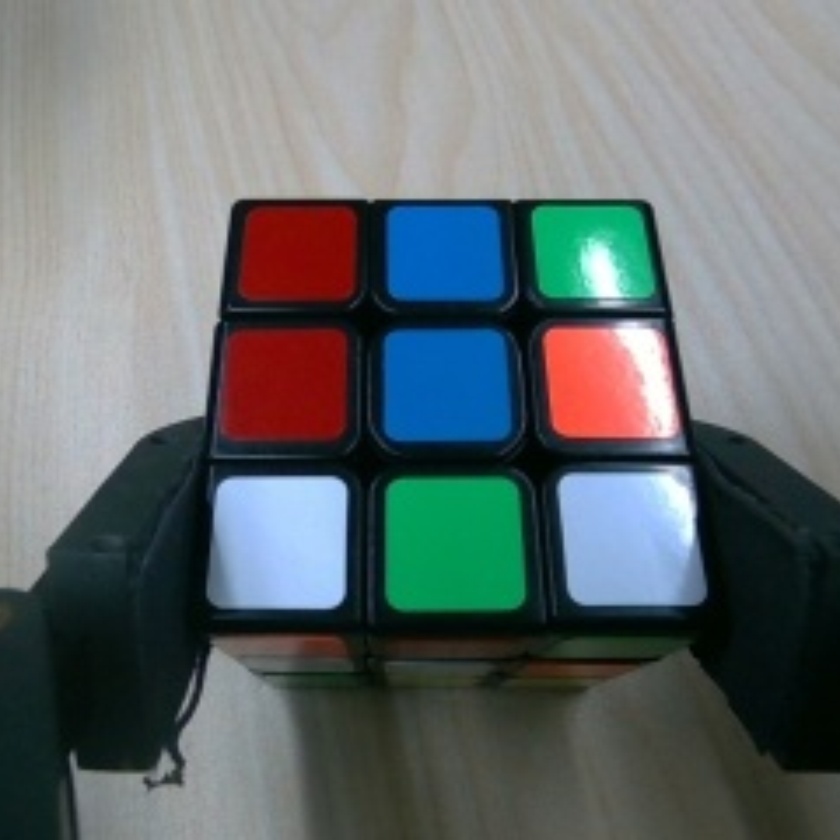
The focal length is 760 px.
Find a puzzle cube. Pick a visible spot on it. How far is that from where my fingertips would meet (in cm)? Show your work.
Where the fingertips would meet: at (433, 463), depth: about 11.2 cm
Puzzle cube: at (460, 537), depth: about 7.1 cm
Forward = object depth - fingertip depth = 7.1 - 11.2 = -4.1 cm
Right of the fingertips: about -0.1 cm
Down from the fingertips: about 0.4 cm
Distance = sqrt(forward^2 + right^2 + down^2) = sqrt((-4.1)^2 + (-0.1)^2 + 0.4^2) = 4.1 cm
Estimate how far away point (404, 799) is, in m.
0.122
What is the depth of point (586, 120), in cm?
18.0
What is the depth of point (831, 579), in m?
0.062
